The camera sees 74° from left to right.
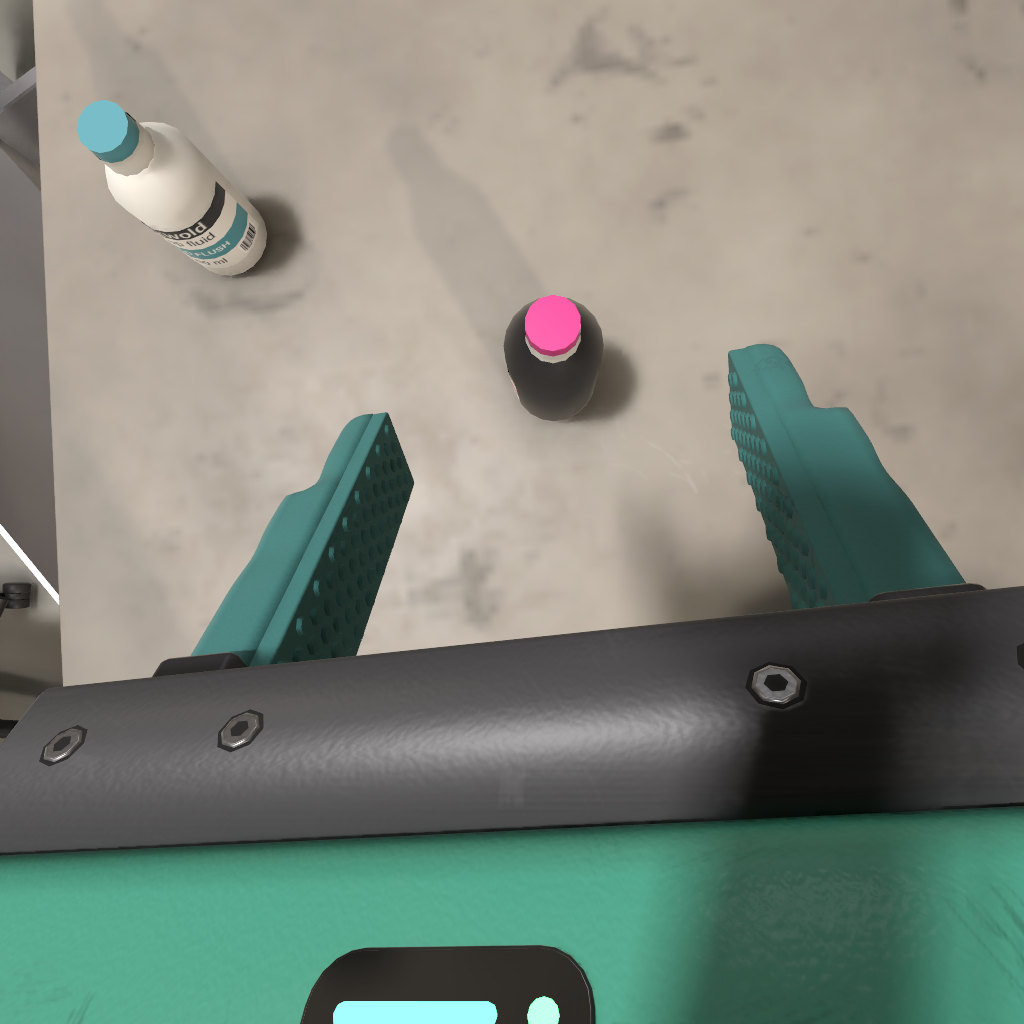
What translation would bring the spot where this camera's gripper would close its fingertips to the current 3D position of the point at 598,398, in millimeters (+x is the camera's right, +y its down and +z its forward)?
(50, -60, 328)

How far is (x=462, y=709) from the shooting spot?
63 mm

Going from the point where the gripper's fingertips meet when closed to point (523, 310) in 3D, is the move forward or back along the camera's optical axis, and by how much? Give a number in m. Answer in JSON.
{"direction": "forward", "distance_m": 0.228}

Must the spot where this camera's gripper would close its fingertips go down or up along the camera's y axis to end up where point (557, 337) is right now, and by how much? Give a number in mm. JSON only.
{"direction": "up", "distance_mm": 66}

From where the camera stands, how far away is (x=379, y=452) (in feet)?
0.47

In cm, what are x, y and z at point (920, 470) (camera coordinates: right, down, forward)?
(27.7, -2.8, 46.3)

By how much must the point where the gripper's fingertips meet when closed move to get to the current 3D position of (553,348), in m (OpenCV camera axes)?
(0.010, -0.061, 0.187)

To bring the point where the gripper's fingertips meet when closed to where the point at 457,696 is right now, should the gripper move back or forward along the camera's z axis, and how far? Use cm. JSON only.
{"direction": "back", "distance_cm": 8.7}

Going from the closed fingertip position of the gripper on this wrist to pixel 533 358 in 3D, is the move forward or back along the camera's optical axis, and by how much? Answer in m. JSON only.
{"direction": "forward", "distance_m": 0.212}

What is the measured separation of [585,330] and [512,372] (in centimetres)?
4.7

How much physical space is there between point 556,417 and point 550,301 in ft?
0.42

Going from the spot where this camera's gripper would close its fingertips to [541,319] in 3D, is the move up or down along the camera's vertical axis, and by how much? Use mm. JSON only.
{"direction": "up", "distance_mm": 76}

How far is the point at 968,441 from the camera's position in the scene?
462 mm

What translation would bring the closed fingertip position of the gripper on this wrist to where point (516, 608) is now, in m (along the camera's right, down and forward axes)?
(-0.007, 0.088, 0.329)

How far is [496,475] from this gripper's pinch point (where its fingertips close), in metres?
0.33

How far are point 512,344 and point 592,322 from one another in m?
0.05

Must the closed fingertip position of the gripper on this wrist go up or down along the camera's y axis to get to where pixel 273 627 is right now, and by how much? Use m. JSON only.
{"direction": "down", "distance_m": 0.037}

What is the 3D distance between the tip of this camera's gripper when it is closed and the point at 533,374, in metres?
0.23

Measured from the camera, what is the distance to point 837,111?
472 millimetres

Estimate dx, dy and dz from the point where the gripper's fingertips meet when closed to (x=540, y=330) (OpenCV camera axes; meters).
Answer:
(0.004, -0.070, 0.188)
